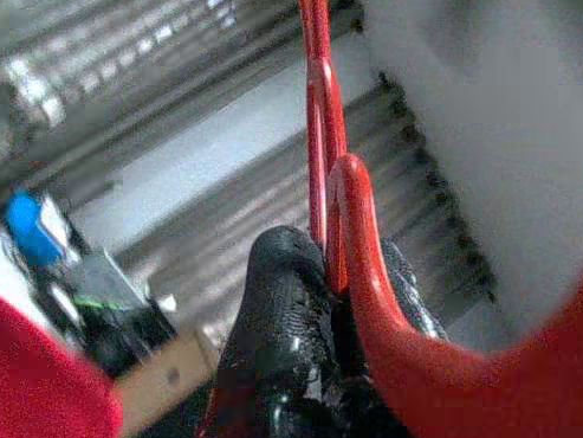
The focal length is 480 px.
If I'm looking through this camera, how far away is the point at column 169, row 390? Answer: It's about 849 mm away.
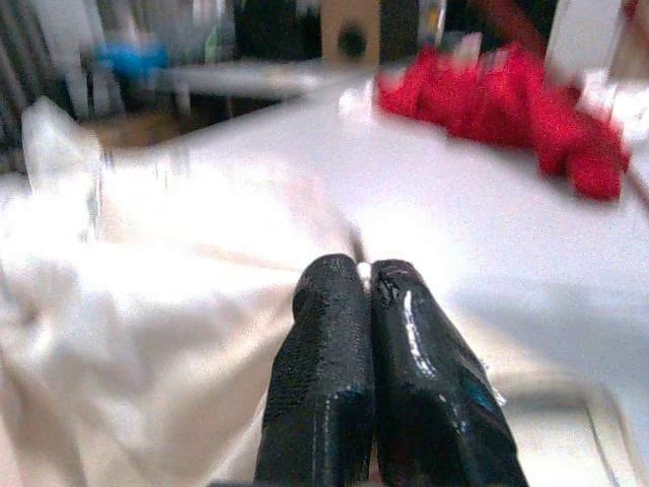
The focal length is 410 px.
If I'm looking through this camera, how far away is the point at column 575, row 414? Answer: It's about 216 mm away.
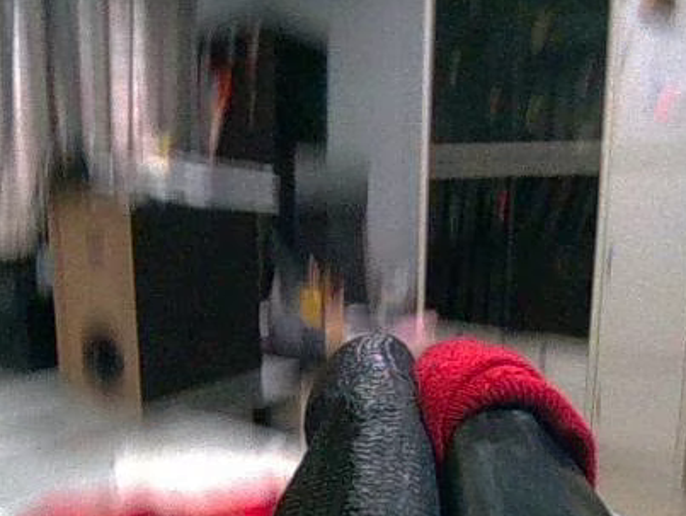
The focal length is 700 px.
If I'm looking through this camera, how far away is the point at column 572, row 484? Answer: It's about 63 mm away.
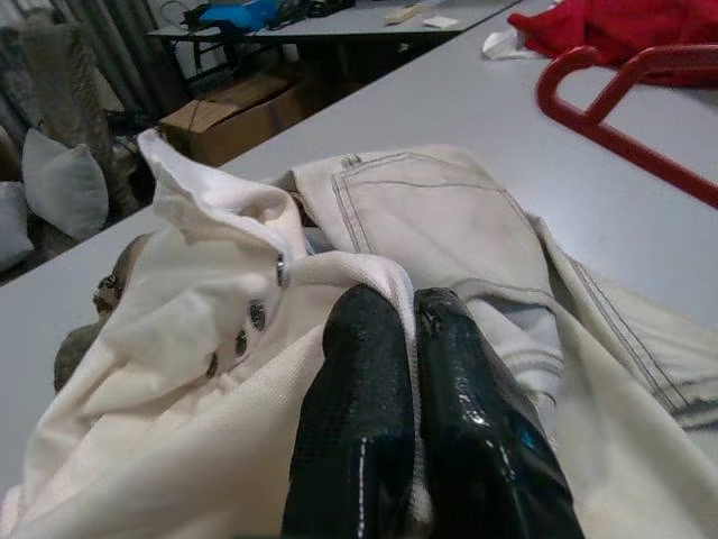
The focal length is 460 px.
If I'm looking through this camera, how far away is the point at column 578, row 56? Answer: It's about 147 mm away.
